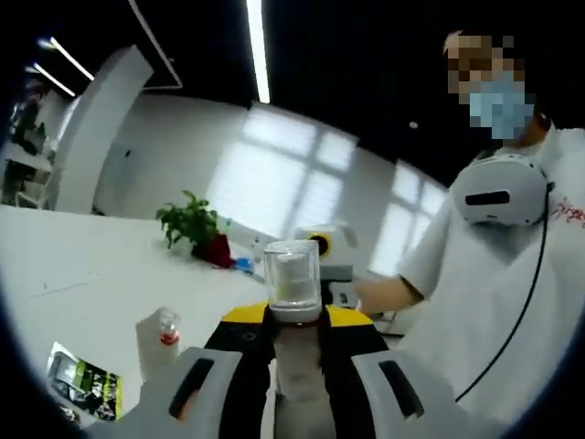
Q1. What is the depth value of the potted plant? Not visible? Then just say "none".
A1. 0.91 m

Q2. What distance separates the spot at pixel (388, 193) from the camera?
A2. 2.70 m

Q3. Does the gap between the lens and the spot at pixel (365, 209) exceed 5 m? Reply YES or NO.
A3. NO

